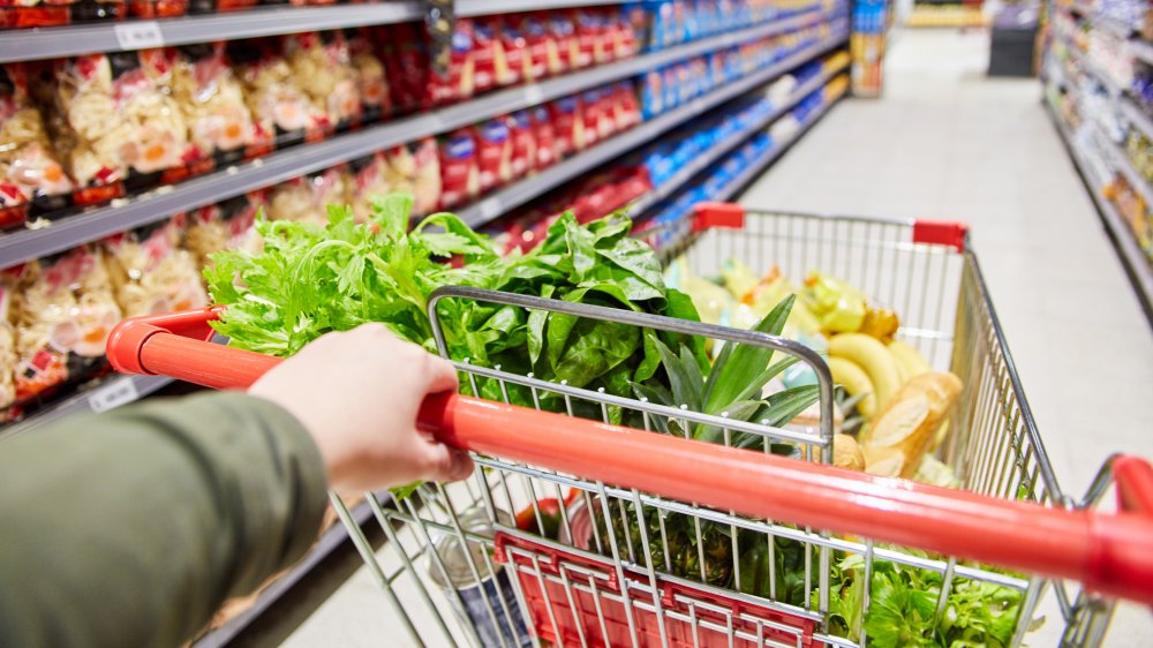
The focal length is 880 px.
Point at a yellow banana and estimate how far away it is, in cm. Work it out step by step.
Location: (869, 362)
Edge pixels: (841, 333), (897, 389)
Apparent size = sqrt((897 - 841)^2 + (389 - 333)^2) = 79 px
Actual size: about 11.3 cm
Depth = focal length * actual size / apparent size = 880 * 11.3 / 79 = 125.9 cm
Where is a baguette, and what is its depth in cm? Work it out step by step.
Location: (912, 419)
Edge pixels: (869, 471), (950, 374)
Apparent size = sqrt((950 - 869)^2 + (471 - 374)^2) = 126 px
Actual size: about 15.1 cm
Depth = focal length * actual size / apparent size = 880 * 15.1 / 126 = 105.5 cm
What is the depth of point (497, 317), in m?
0.833
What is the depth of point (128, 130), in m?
1.224
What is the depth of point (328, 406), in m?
0.585
